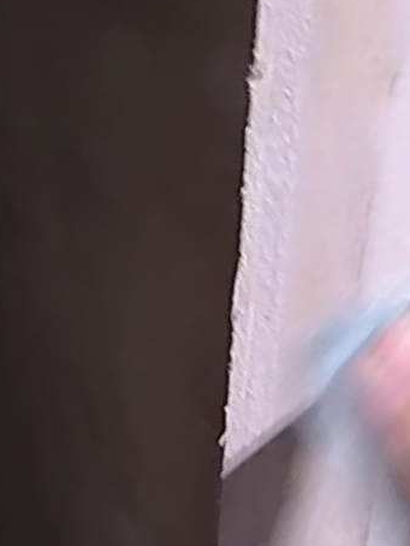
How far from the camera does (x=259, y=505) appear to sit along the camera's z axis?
0.286 metres

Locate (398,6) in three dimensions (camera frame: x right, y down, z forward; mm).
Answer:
(56, -77, 253)

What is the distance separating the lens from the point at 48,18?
2.829ft

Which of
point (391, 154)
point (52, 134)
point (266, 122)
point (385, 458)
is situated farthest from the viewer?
point (52, 134)

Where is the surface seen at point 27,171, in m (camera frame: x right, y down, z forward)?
(-0.201, -0.115, 0.921)

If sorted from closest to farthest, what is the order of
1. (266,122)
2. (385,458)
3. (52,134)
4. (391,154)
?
(385,458)
(266,122)
(391,154)
(52,134)

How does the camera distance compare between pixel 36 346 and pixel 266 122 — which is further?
pixel 36 346

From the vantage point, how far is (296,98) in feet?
0.808

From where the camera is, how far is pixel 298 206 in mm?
258

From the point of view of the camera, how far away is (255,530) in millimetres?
289

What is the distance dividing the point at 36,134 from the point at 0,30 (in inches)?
4.48

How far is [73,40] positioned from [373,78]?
0.670 metres

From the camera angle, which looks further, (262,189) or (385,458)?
(262,189)

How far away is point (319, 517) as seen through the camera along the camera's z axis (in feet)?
0.990

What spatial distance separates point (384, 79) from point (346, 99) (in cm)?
1.4

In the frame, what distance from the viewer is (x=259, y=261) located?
258mm

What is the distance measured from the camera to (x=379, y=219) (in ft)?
0.907

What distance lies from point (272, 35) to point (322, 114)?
0.098ft

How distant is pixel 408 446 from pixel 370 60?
0.426 ft

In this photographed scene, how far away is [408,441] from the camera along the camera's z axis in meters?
0.168

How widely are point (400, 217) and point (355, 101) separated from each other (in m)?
0.044

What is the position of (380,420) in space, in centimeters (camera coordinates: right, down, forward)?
(3.5, 3.0, 17.0)
